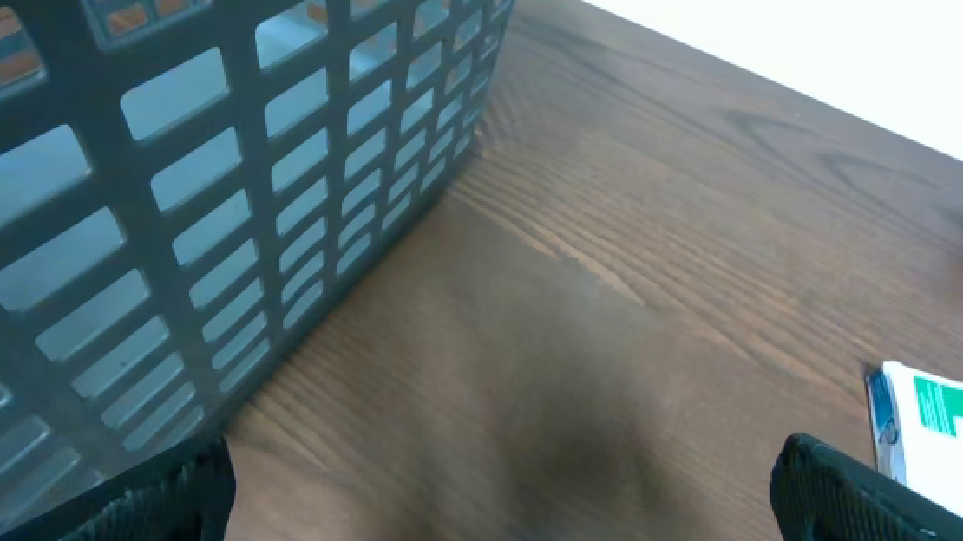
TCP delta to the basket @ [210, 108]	67 mm to the left; 48 mm up; 64 mm forward
